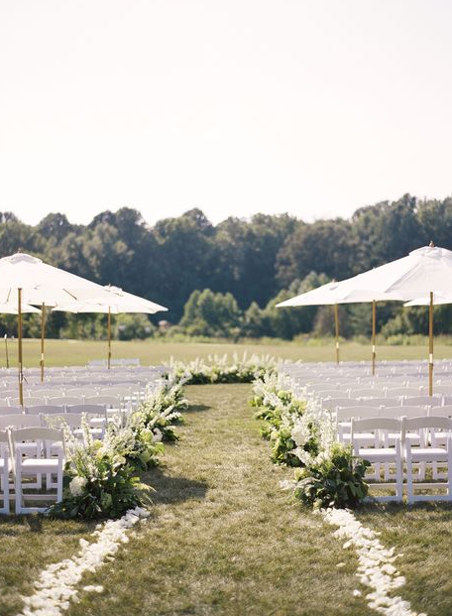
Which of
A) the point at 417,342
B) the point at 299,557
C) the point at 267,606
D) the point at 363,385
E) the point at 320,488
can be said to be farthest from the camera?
the point at 417,342

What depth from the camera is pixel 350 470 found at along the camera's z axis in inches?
327

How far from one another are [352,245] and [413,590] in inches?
2857

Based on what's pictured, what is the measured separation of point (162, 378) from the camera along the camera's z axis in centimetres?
1932

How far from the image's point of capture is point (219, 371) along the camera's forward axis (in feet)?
81.3

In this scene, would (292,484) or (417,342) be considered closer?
(292,484)

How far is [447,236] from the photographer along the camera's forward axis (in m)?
76.0

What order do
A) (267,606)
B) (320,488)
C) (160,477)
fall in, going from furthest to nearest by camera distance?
(160,477) > (320,488) > (267,606)

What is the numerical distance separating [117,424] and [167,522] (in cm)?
196

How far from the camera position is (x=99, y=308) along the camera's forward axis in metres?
20.3

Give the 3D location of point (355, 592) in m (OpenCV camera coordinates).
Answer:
(0.97, 2.13, 5.81)

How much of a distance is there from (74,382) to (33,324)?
1557 inches

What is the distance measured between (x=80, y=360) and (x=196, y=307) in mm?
37625

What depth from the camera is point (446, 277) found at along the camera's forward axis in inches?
425

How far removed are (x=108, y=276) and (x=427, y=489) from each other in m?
70.6

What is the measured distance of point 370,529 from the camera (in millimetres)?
7407

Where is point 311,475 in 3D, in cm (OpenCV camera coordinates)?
(94, 184, 851)

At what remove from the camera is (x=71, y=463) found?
851 centimetres

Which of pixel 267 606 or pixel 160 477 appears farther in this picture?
pixel 160 477

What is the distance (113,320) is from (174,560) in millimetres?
53937

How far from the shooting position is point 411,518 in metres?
7.81

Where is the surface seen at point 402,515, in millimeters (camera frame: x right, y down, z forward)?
(1809, 2118, 7923)

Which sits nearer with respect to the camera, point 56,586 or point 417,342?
point 56,586
